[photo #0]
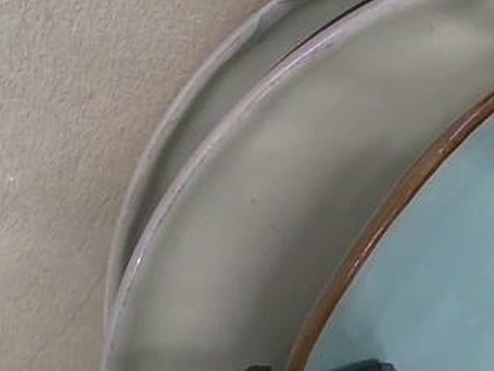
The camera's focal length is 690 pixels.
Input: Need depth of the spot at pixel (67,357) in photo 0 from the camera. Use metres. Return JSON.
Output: {"value_m": 0.195}
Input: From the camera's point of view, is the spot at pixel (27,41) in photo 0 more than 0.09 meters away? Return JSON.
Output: {"value": true}
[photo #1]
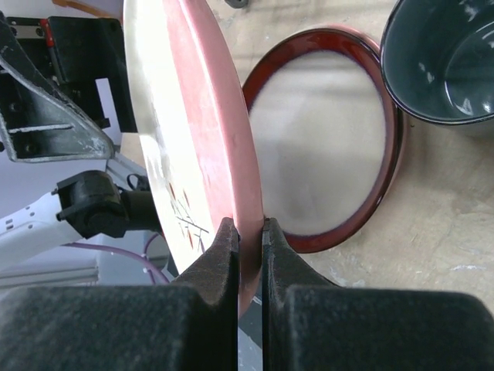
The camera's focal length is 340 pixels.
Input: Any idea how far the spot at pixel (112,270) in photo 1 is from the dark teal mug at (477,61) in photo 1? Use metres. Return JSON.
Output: {"value_m": 0.731}
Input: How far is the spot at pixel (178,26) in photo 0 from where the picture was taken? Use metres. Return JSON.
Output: {"value_m": 0.169}
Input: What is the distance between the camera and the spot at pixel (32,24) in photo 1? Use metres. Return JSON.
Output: {"value_m": 0.257}
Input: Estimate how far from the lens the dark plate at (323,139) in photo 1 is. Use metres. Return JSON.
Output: {"value_m": 0.307}
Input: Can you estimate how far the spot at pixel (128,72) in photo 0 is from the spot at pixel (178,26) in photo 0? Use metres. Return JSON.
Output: {"value_m": 0.016}
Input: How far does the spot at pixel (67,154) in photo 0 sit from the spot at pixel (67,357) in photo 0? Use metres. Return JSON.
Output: {"value_m": 0.058}
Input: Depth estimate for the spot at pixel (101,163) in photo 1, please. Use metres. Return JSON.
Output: {"value_m": 0.772}
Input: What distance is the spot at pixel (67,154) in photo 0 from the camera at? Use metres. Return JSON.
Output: {"value_m": 0.176}
